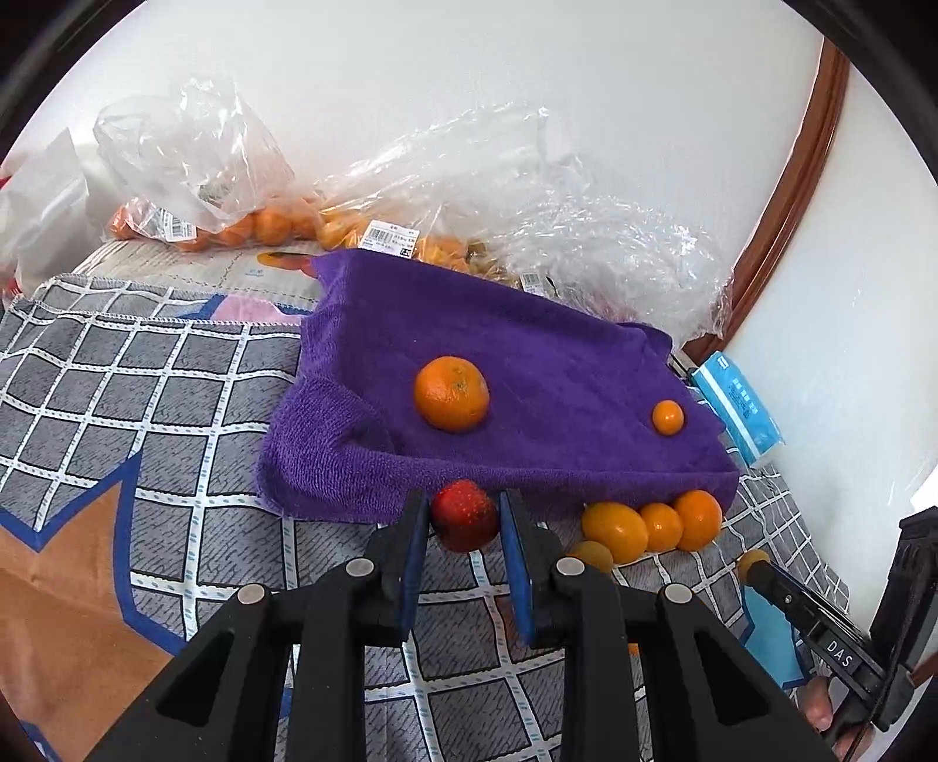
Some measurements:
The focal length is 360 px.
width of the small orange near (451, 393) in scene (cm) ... 4
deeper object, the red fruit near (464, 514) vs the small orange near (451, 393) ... small orange
